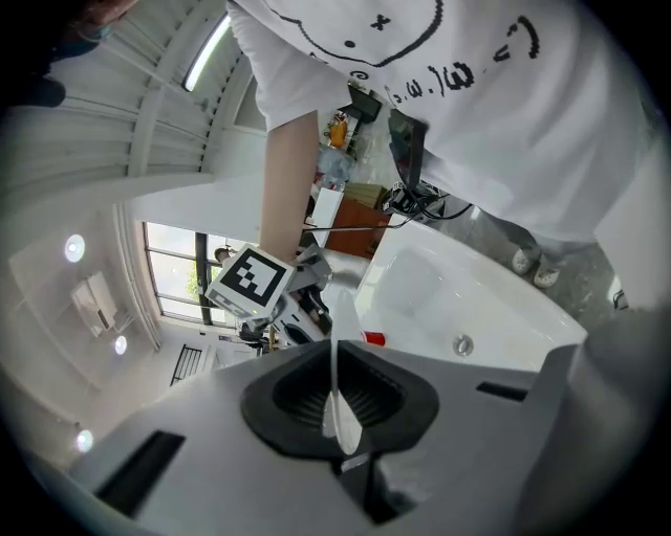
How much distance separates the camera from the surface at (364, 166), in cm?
The camera is 262 cm from the surface at (364, 166).
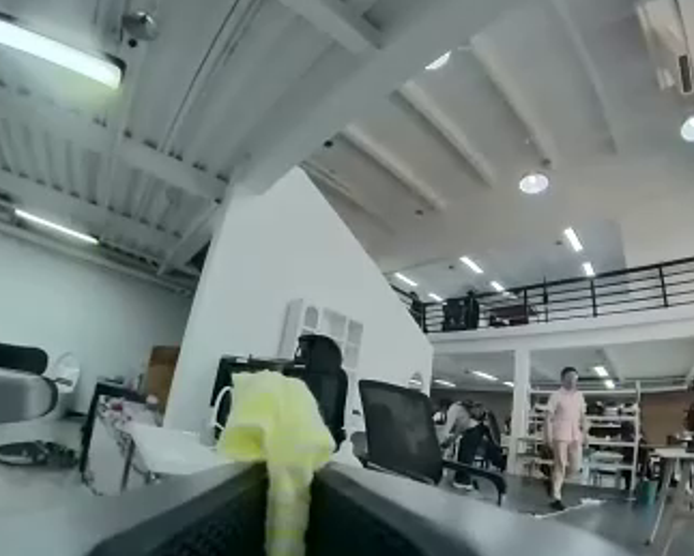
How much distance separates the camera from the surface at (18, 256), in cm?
The camera is 319 cm from the surface at (18, 256).
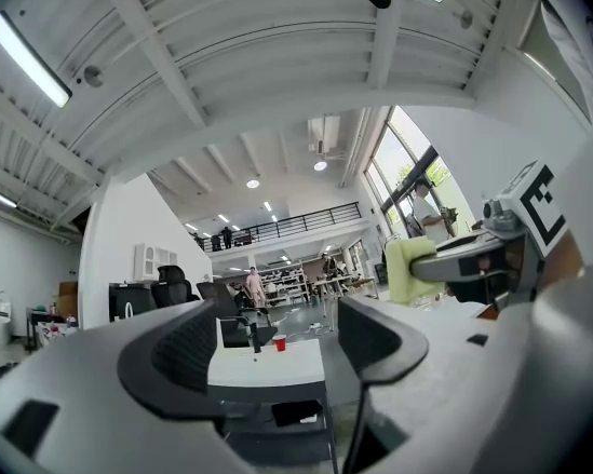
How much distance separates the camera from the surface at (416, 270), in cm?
The camera is 17 cm from the surface at (416, 270).
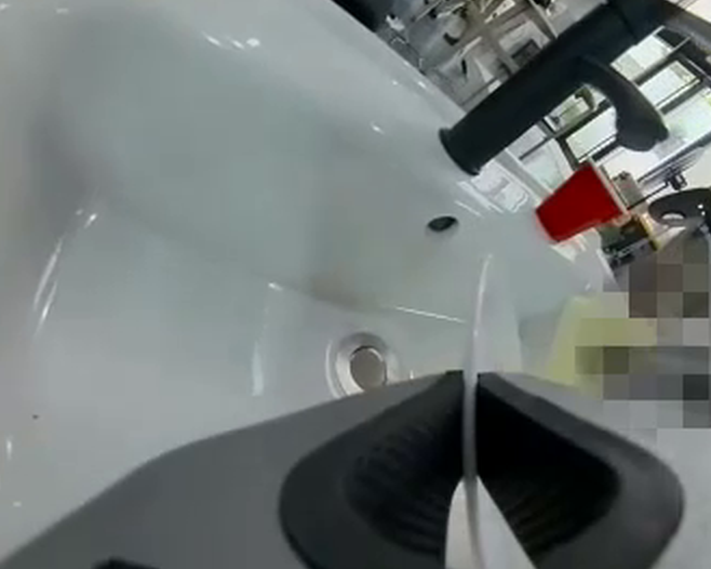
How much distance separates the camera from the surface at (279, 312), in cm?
The camera is 26 cm from the surface at (279, 312).
